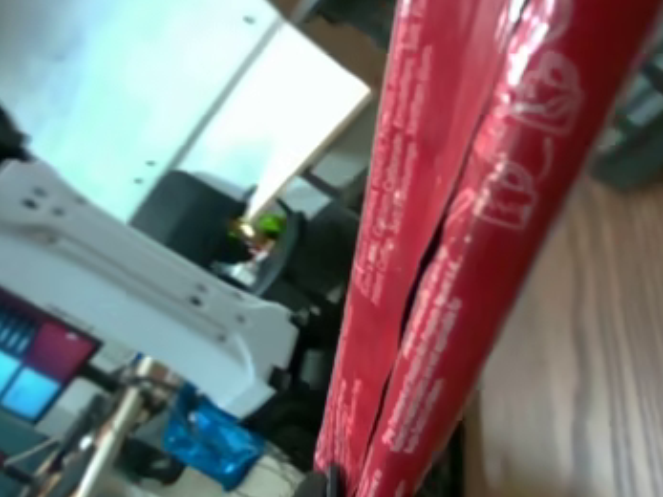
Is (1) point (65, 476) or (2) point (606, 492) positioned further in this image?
(1) point (65, 476)

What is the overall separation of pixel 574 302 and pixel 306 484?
413 millimetres

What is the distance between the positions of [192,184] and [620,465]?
2683mm

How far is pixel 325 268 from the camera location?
291.9 cm

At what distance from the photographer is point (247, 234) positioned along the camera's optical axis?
9.273 ft

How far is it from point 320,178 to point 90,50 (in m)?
1.02

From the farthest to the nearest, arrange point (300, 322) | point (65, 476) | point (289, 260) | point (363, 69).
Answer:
point (289, 260)
point (65, 476)
point (363, 69)
point (300, 322)

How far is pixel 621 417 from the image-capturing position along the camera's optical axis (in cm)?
36.0

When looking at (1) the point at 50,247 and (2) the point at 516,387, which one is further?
(2) the point at 516,387

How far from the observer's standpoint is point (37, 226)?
0.35 m

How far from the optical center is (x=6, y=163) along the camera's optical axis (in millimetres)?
354

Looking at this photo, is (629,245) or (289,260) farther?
(289,260)

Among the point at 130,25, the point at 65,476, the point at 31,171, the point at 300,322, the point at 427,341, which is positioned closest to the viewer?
the point at 427,341

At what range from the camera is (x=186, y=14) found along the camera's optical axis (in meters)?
2.33

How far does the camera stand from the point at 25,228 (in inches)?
13.57

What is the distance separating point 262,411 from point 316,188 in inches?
87.52

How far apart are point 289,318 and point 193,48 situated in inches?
86.68

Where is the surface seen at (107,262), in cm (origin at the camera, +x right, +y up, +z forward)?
(-12.8, -0.9, 36.2)

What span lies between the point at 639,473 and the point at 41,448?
2.07m

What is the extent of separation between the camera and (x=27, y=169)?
359 millimetres

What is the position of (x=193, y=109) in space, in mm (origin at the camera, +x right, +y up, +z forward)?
(-564, 570, 2616)

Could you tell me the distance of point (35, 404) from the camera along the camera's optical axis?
1.76m

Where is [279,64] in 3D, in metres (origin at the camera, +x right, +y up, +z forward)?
(-0.192, 0.697, 2.391)
